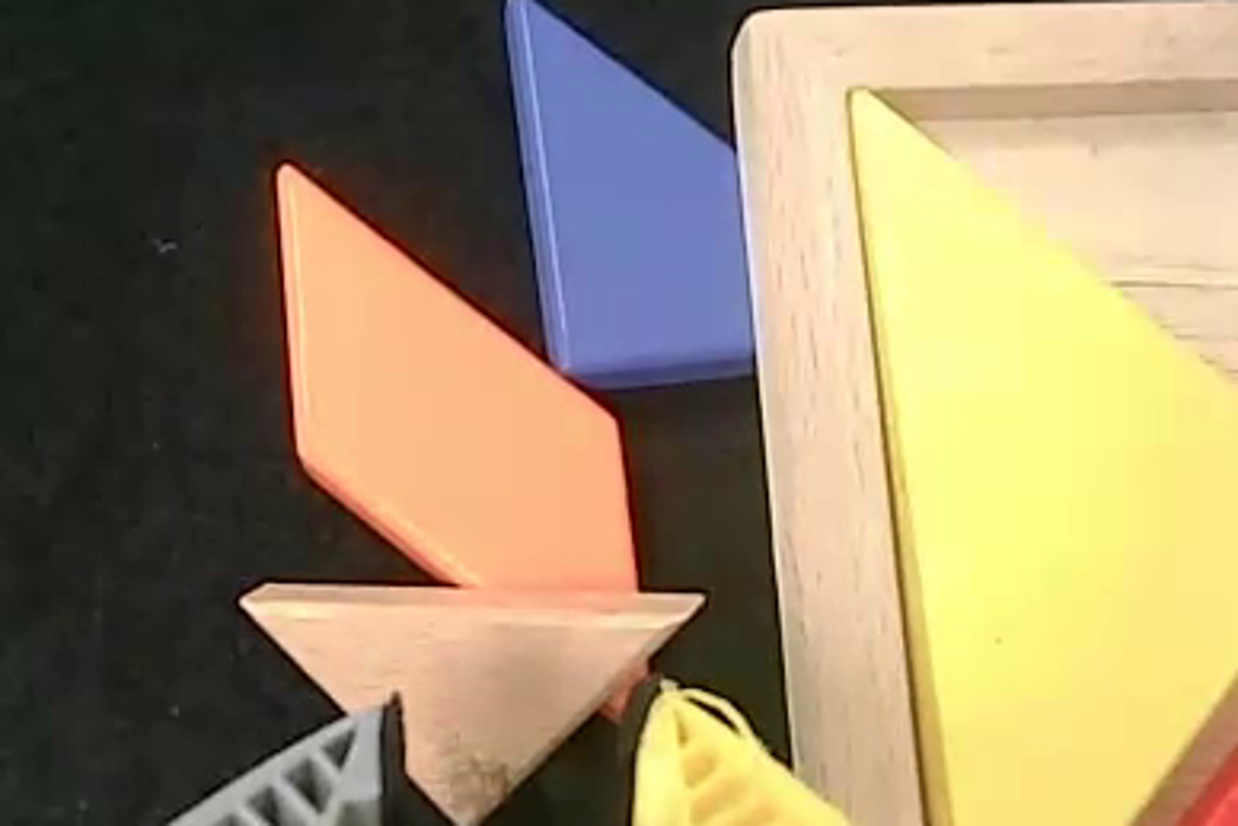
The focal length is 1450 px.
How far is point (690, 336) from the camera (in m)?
0.162
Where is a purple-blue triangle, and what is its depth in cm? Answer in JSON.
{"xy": [633, 212], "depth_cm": 16.5}
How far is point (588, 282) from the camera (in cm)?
16.3
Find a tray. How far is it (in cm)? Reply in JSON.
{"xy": [799, 419], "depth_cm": 15.6}
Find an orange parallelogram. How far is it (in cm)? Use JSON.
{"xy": [448, 403], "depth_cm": 15.8}
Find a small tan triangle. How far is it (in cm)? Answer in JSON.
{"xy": [473, 674], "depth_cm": 14.7}
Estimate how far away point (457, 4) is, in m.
0.177
